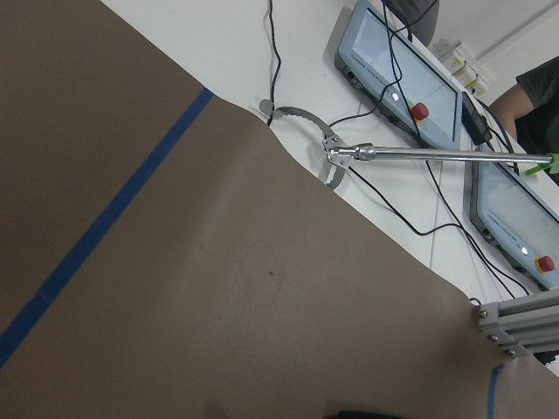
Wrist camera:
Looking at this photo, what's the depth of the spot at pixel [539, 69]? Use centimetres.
121.0cm
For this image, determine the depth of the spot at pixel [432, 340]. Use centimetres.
39.5cm
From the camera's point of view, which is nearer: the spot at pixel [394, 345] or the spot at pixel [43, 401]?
The spot at pixel [43, 401]
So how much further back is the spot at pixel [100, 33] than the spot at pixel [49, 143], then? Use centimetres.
5.4cm
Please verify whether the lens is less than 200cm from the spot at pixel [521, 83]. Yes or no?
Yes
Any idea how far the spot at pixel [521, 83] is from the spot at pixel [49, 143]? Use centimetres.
135.4cm
